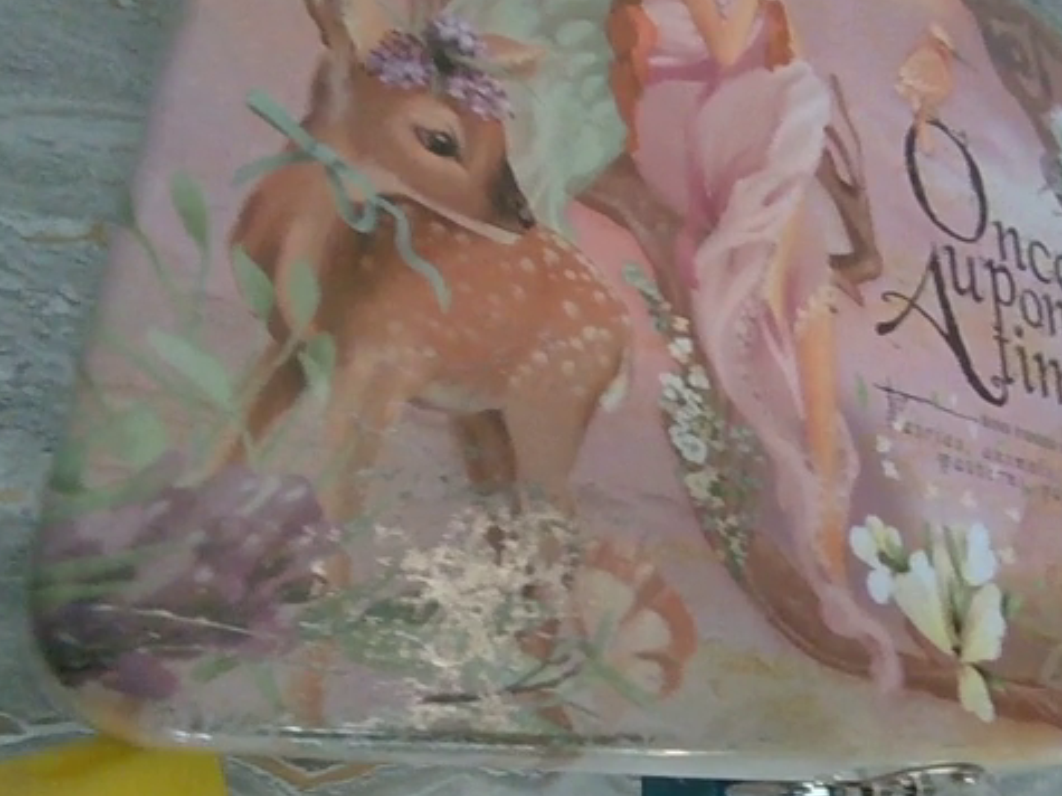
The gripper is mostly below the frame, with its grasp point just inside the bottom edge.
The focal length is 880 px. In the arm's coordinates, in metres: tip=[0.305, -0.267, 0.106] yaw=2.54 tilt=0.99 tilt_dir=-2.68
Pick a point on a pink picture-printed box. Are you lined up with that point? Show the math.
Pink picture-printed box: at (649, 336)
Going straight down, the gripper lands at: (624, 774)
Gap right in the image ≈ 0.002 m
Gap up in the image ≈ 0.054 m
Image right, in the arm's axes = (cos(yaw), sin(yaw)) = (cos(2.54), sin(2.54)) = (-0.824, 0.566)
Image up, in the arm's axes = (-sin(yaw), cos(yaw)) = (-0.566, -0.824)
Move = gap right × image right + gap up × image up = 0.002 × (-0.824, 0.566) + 0.054 × (-0.566, -0.824) = (-0.032, -0.043) m
New position = tip + move = (0.305, -0.267) + (-0.032, -0.043) = (0.273, -0.310) m
Distance to move = √((-0.032)² + (-0.043)²) = 0.054 m
Lined up (within 0.02 m)? 0.054 ≥ 0.02, so no
